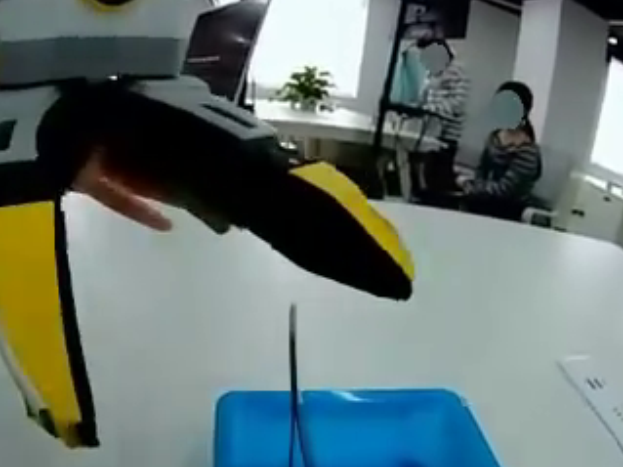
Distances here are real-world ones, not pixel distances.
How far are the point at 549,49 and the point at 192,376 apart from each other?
4.23 metres

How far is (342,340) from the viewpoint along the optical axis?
0.31m

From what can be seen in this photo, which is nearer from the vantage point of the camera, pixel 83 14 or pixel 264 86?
pixel 83 14

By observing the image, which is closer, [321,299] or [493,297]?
[321,299]

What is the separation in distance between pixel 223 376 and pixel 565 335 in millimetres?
346

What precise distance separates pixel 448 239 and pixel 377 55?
3963mm

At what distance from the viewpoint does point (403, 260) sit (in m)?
0.11

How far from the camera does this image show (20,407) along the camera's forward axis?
192mm

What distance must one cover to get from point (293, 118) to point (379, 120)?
1.919ft

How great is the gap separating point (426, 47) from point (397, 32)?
152 millimetres

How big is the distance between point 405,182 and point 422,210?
158.8cm

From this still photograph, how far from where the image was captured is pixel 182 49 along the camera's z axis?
154 millimetres

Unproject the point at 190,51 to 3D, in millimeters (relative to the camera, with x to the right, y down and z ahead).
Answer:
(-288, -460, 920)

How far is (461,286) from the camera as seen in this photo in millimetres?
435

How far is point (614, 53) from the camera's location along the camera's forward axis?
11.755 ft

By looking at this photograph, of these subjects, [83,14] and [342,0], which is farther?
[342,0]

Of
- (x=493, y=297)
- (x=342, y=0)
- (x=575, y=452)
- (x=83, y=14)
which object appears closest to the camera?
(x=83, y=14)

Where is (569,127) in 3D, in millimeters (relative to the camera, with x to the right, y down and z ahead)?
(2483, -1167, 3405)

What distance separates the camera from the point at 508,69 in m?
3.97

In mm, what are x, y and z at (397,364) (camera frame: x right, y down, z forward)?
(64, 95, 289)

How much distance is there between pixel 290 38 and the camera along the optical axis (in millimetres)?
3868

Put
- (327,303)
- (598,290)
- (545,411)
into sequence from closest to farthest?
(545,411) → (327,303) → (598,290)

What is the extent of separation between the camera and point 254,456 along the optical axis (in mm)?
175
